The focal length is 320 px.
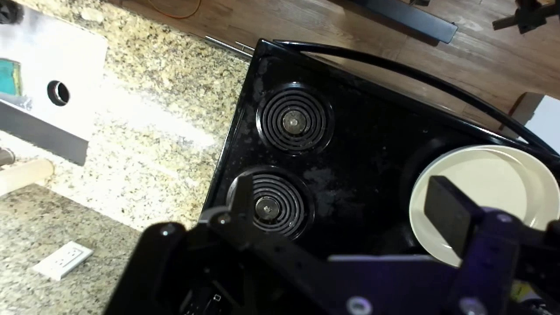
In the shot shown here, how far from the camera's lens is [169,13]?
66.27 inches

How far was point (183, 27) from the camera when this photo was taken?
1.69m

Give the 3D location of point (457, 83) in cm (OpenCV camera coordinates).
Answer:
(83.7, -35.5, 152.9)

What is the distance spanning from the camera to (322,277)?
0.263 ft

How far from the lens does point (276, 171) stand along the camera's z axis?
80.5 cm

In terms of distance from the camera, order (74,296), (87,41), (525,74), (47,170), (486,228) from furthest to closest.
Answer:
(525,74) → (47,170) → (87,41) → (74,296) → (486,228)

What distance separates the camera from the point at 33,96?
0.94m

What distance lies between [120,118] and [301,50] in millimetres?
540

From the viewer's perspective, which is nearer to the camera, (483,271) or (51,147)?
(483,271)

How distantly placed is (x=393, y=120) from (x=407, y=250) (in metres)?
0.34

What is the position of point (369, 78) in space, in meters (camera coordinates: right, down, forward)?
(0.199, -0.182, 0.727)

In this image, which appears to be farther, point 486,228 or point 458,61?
point 458,61

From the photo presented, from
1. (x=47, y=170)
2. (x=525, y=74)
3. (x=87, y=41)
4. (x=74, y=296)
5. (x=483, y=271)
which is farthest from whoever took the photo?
(x=525, y=74)

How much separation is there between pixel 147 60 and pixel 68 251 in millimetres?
514

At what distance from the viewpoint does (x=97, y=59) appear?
864 millimetres

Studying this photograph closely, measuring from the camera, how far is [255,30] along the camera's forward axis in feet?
5.33

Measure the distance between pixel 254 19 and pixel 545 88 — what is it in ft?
4.60

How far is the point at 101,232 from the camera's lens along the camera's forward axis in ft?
2.92

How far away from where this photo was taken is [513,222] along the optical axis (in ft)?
0.38

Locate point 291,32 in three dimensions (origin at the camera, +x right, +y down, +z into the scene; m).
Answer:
(0.047, -0.627, 1.595)

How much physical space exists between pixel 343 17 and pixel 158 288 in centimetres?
163.8

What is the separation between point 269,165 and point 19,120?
78.9 centimetres

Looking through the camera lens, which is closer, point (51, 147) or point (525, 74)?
point (51, 147)
